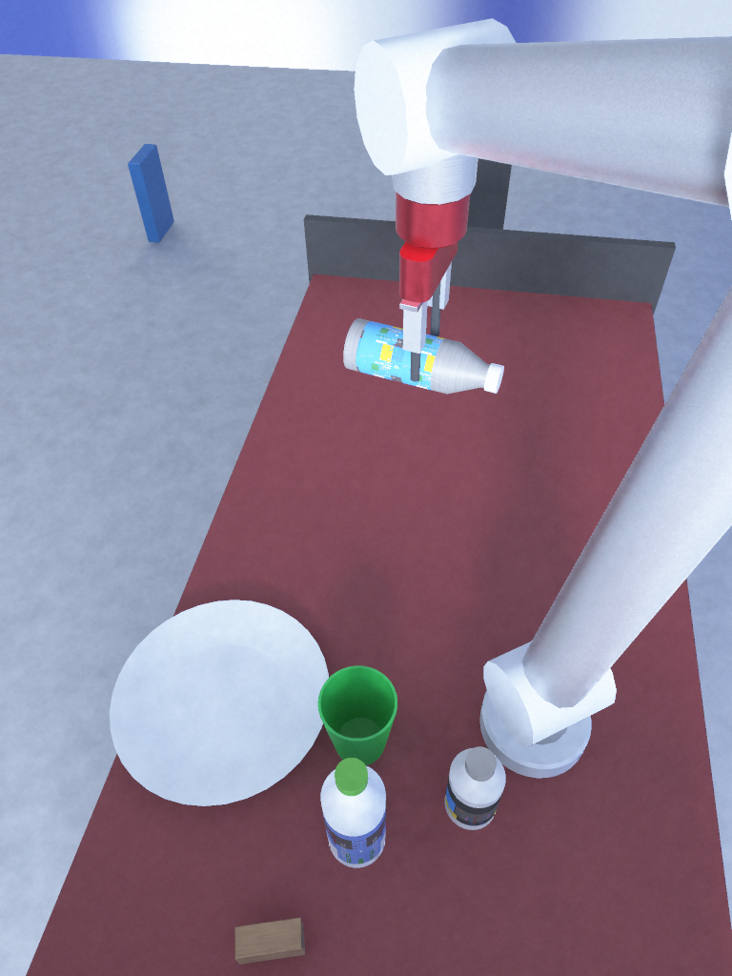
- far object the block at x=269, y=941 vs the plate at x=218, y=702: The plate
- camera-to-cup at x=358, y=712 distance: 870 mm
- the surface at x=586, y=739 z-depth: 825 mm
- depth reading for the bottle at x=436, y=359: 767 mm
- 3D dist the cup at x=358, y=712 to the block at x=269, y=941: 253 mm
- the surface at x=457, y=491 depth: 1117 mm
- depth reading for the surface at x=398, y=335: 784 mm
